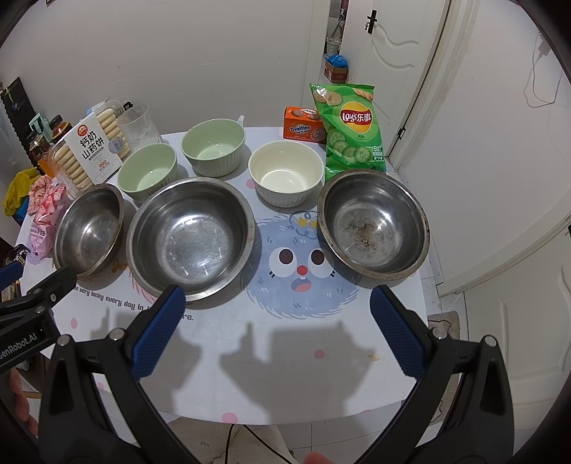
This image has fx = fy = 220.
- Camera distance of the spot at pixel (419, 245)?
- 11.2 inches.
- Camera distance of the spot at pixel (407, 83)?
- 39.6 inches.
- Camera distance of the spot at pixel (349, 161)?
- 14.1 inches.
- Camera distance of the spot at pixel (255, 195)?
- 14.6 inches.
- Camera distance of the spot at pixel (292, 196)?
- 12.1 inches.
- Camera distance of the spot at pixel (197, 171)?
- 14.7 inches.
